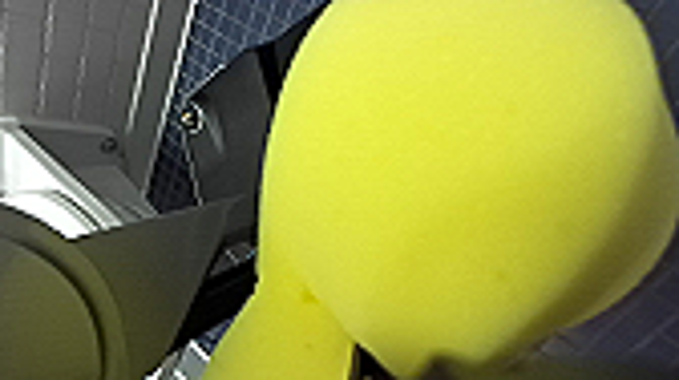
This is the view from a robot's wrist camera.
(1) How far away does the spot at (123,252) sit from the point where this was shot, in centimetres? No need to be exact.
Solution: 17 centimetres
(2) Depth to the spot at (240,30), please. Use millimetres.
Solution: 937 millimetres
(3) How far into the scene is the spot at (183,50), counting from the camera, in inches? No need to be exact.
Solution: 41 inches
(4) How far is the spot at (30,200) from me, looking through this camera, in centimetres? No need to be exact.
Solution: 68 centimetres
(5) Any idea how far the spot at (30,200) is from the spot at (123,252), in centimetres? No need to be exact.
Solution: 71 centimetres
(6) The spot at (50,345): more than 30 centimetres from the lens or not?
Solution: no
